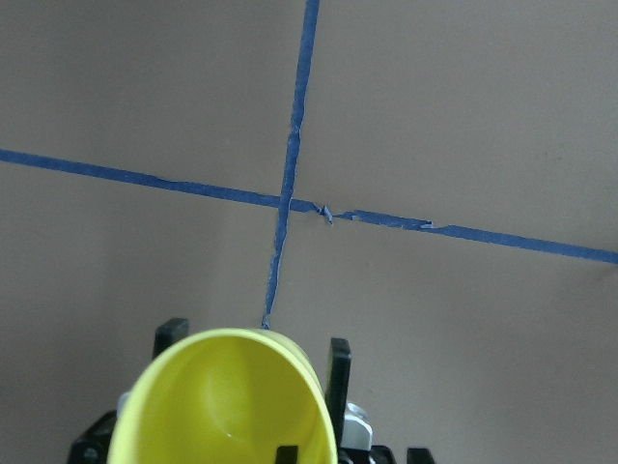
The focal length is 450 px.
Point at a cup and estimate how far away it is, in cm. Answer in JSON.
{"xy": [226, 406], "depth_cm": 20.3}
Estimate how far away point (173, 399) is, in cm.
17.6
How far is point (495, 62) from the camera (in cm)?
34.2
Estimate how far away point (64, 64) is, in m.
0.351
